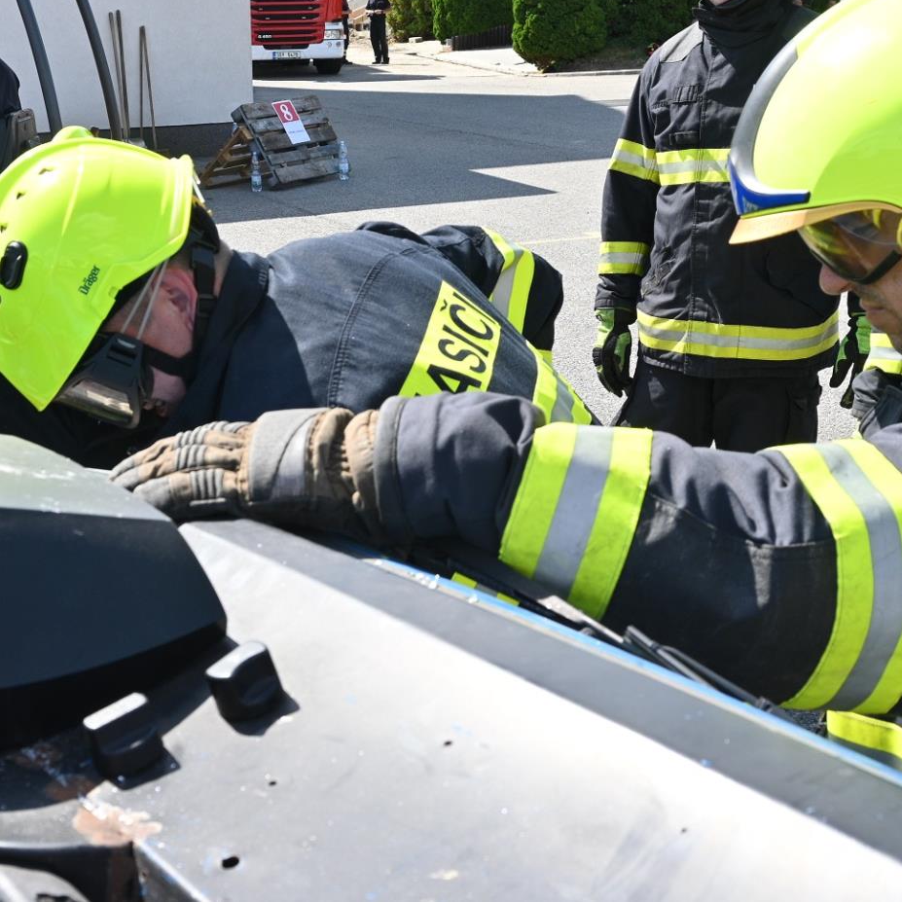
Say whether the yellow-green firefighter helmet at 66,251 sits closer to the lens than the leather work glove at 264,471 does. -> no
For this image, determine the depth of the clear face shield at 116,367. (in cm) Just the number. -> 251
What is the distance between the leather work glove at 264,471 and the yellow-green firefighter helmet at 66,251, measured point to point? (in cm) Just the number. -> 56
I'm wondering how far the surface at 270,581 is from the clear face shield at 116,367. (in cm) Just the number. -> 67
